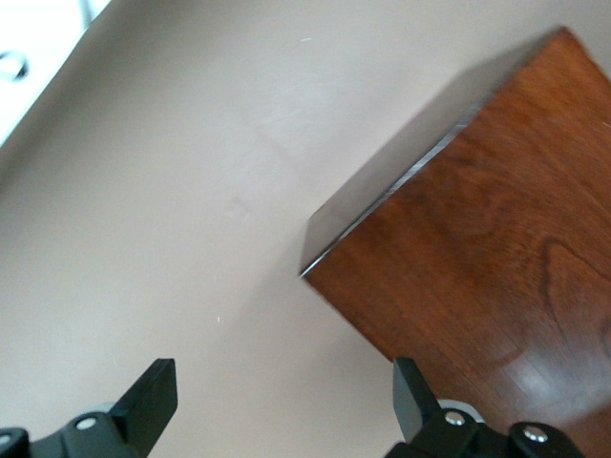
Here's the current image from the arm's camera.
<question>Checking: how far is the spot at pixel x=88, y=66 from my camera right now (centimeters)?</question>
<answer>The depth is 46.1 centimeters.</answer>
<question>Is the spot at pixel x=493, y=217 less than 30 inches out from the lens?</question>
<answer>Yes</answer>
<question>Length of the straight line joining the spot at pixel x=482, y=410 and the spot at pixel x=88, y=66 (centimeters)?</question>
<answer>Around 58.1 centimeters.</answer>
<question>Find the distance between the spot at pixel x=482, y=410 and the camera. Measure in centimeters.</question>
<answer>Roughly 32.1 centimeters.</answer>
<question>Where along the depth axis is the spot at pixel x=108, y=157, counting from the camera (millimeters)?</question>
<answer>About 488 millimeters.</answer>
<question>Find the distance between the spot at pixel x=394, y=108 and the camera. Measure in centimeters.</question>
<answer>About 46.0 centimeters.</answer>
